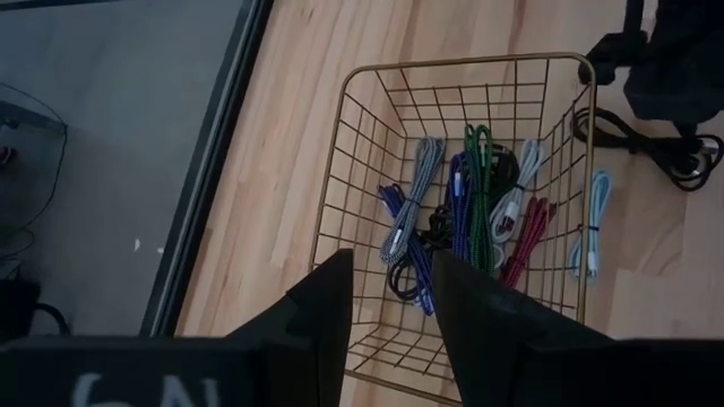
Prompt: What distance separates the spot at pixel (368, 103) from the camera, in m?
Response: 0.496 meters.

Prompt: The spot at pixel (49, 55) or the spot at pixel (570, 76), which one's closer?
Response: The spot at pixel (570, 76).

Prompt: Tell me how far into the scene the spot at pixel (446, 48) sits, measured from the camera. Answer in m.
Response: 0.470 meters.

